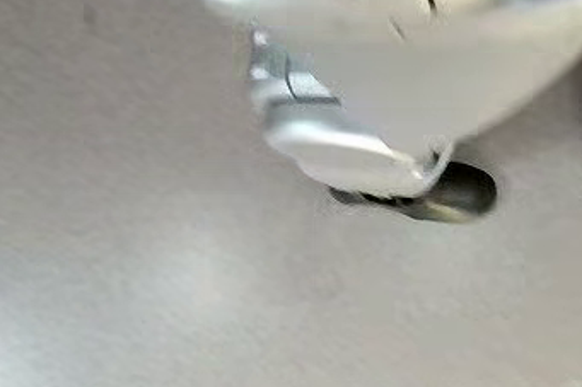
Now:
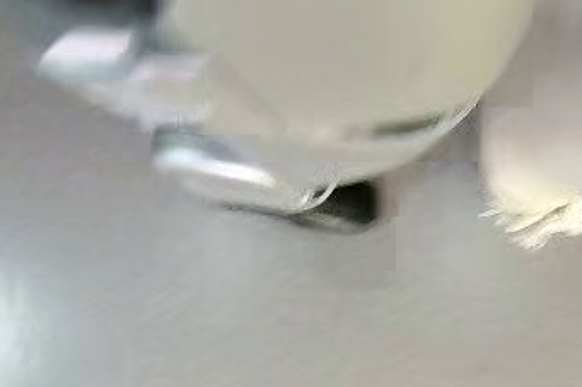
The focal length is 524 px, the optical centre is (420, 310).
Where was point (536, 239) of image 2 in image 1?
out of view
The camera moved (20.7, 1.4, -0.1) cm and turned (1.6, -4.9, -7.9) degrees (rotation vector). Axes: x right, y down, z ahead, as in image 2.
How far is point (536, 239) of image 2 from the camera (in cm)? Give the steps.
Match in image 1: out of view, so can't triangulate
Depth by eye ≈ 61.3 cm
